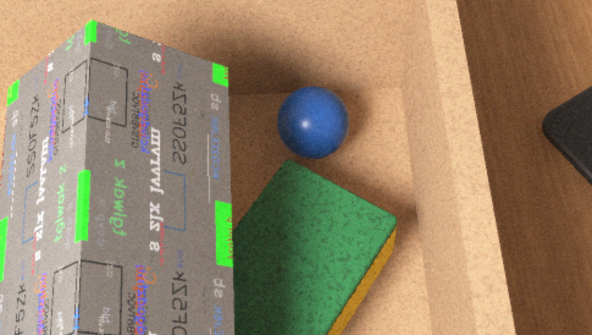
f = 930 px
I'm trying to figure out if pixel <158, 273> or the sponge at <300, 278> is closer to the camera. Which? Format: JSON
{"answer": "pixel <158, 273>"}
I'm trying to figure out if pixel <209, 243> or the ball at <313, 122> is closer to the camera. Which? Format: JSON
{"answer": "pixel <209, 243>"}
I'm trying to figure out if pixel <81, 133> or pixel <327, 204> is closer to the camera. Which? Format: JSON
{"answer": "pixel <81, 133>"}
